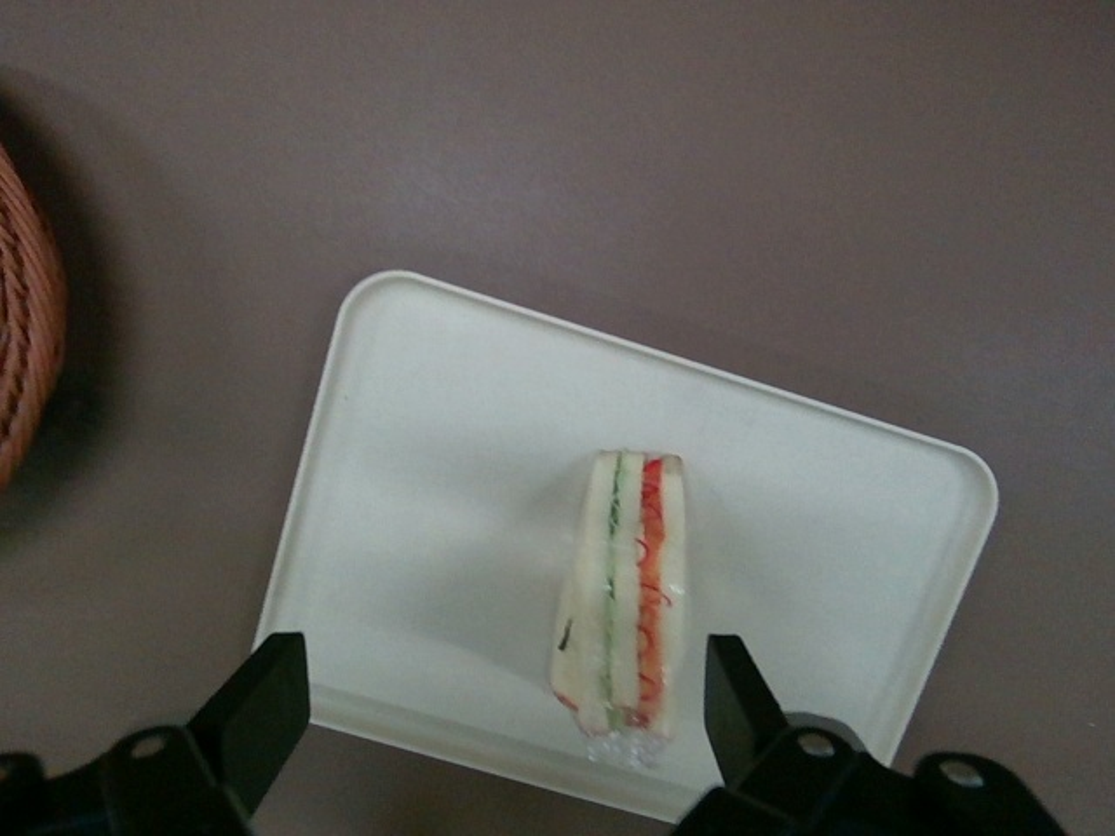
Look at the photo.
Judging by the image, which way, down or up, should the tray located at (466, 410) go to reach the basket located at (32, 283)?
(a) up
(b) down
a

Left or right: which way does the tray located at (466, 410) travel to reach the basket located at (32, 283) in this shot?
(a) left
(b) right
a

Is the tray located at (466, 410) wider than what fits between fingers that open to 0.55 metres?
(a) No
(b) Yes
a

